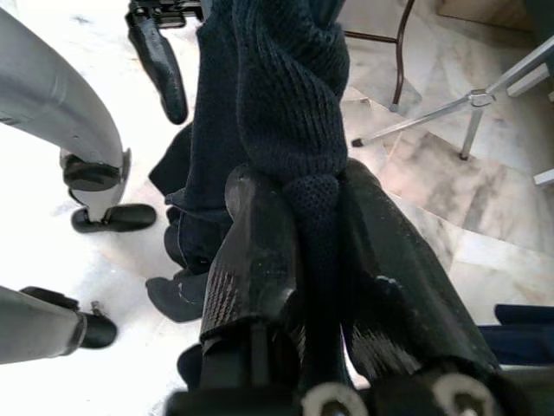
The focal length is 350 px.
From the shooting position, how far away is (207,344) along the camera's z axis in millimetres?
69

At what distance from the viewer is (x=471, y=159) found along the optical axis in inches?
48.94

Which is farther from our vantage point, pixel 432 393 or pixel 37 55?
pixel 37 55

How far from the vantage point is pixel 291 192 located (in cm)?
6.9

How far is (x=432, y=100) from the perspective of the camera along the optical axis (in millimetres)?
1280

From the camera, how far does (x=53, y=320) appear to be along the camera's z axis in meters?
0.404

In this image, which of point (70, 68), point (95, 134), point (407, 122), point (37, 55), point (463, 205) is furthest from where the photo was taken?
point (463, 205)

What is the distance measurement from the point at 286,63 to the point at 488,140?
4.848 feet

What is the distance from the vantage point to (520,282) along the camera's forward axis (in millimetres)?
1159

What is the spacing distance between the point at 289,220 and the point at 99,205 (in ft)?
2.312

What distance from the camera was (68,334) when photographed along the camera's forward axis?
0.448m

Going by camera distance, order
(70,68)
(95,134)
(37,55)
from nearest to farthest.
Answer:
(37,55)
(70,68)
(95,134)

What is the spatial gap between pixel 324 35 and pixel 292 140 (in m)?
0.021

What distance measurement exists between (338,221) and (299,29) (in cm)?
3.7

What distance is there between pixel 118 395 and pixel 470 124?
118.4 centimetres

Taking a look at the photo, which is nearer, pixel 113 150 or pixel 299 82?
pixel 299 82

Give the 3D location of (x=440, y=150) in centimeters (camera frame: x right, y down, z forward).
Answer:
(57.3, -18.3, 121.5)

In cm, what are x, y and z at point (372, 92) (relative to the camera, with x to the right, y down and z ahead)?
(33.2, -38.5, 120.8)

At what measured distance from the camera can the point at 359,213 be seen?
2.49 inches

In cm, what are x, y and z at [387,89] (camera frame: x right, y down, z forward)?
(39.1, -40.2, 123.2)

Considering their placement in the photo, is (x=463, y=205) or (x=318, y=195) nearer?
(x=318, y=195)

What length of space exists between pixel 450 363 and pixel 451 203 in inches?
48.45

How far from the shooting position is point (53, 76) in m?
0.360
